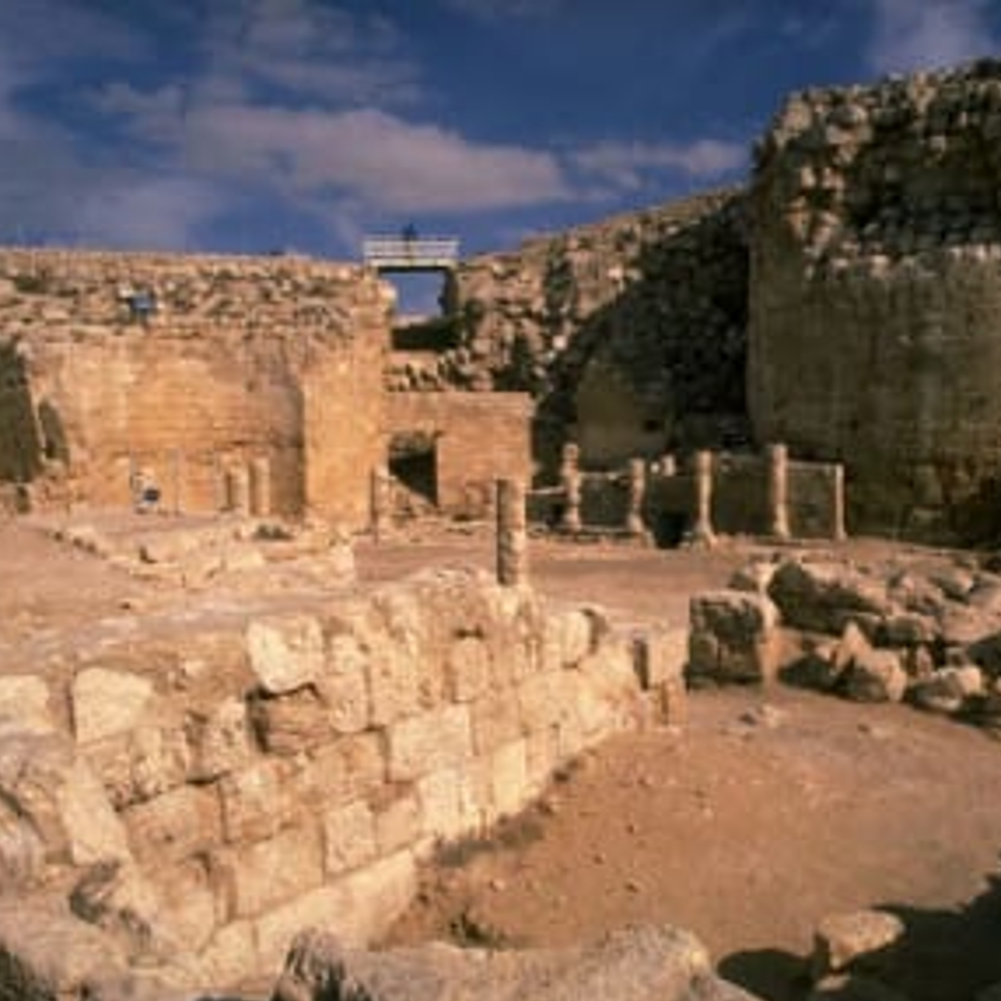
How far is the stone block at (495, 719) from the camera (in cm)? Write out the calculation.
Edges: (492, 695), (492, 752)
Real size ≈ 30.7 cm
Apparent size = 752 - 695 = 57 px
Focal length ≈ 970 px
Depth = focal length · real size / apparent size = 970 · 30.7 / 57 = 522.4 cm
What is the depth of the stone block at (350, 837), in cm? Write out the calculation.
Edges: (350, 802), (350, 870)
Real size ≈ 30.1 cm
Apparent size = 870 - 802 = 68 px
Depth = focal length · real size / apparent size = 970 · 30.1 / 68 = 429.4 cm
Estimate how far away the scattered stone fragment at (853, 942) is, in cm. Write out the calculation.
Edges: (812, 947), (905, 932)
Real size ≈ 40.1 cm
Apparent size = √((905 - 812)² + (947 - 932)²) = 94 px
Depth = focal length · real size / apparent size = 970 · 40.1 / 94 = 413.8 cm
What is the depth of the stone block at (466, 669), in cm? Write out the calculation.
Edges: (465, 636), (473, 699)
Real size ≈ 32.5 cm
Apparent size = √((473 - 465)² + (699 - 636)²) = 64 px
Depth = focal length · real size / apparent size = 970 · 32.5 / 64 = 492.6 cm
